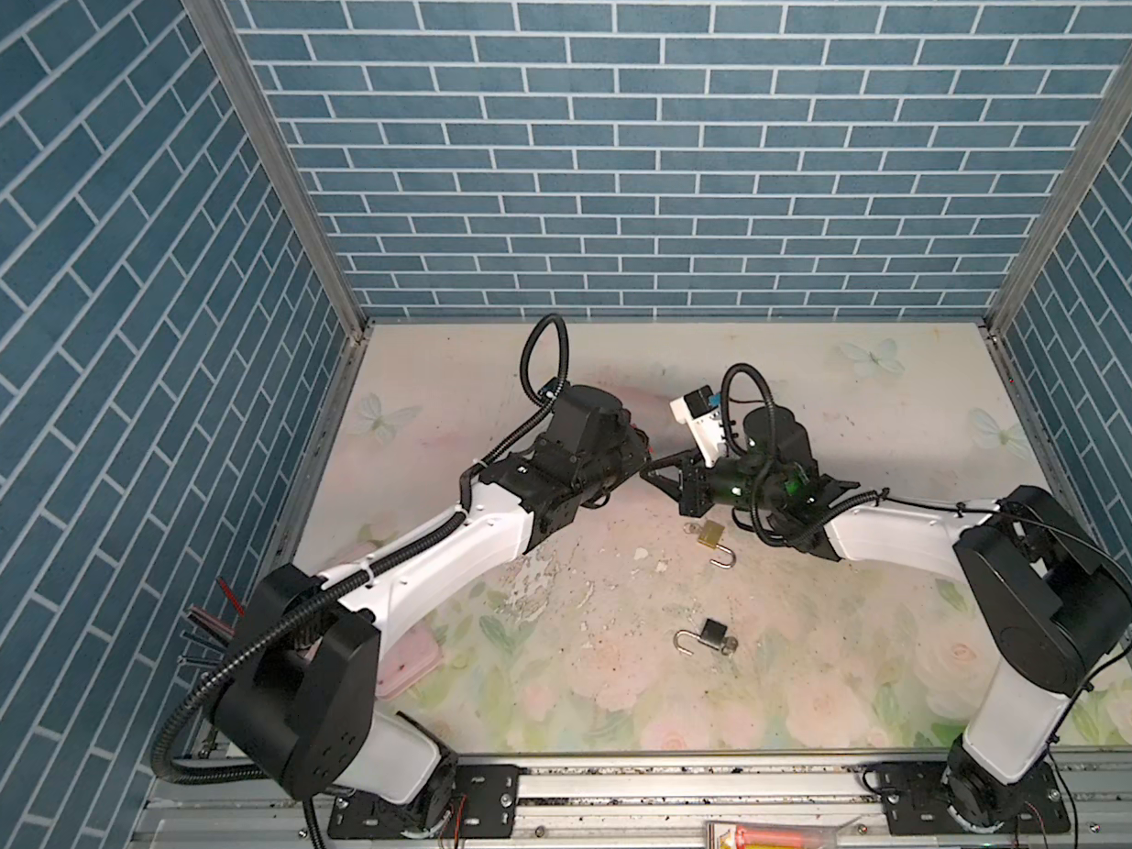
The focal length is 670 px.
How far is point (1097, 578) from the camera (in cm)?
50.8
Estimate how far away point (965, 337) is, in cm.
123.8
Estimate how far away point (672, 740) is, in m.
0.798
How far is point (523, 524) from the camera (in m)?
0.591
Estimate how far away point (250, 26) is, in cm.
87.2
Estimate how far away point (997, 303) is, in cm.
124.1
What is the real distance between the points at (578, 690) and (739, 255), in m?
0.725
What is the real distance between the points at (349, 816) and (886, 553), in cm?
64.5
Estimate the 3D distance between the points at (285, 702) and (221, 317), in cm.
62.5
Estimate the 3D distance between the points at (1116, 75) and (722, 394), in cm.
72.1
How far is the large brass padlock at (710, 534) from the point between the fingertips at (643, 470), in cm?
16.6
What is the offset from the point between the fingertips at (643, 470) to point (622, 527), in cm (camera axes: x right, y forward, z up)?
-3.2, 10.7, -9.6
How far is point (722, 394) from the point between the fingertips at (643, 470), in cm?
16.3
